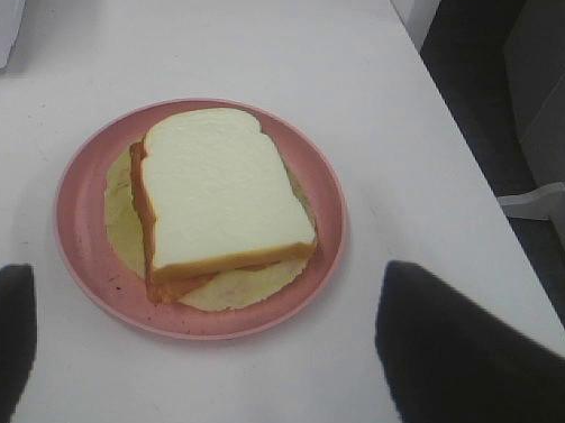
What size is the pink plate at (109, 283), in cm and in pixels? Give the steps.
Physical span: about 20.3 cm
Edge pixels: (56, 219), (346, 219)
Span in the image = 346 - 56 = 290 px
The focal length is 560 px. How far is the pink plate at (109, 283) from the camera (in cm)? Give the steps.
Depth = focal length * physical span / span in the image = 560 * 20.3 / 290 = 39.2 cm
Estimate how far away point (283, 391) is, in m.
0.342
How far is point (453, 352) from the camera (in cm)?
9.1
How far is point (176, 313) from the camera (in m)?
0.364
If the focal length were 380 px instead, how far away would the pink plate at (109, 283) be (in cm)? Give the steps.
Depth = focal length * physical span / span in the image = 380 * 20.3 / 290 = 26.6 cm
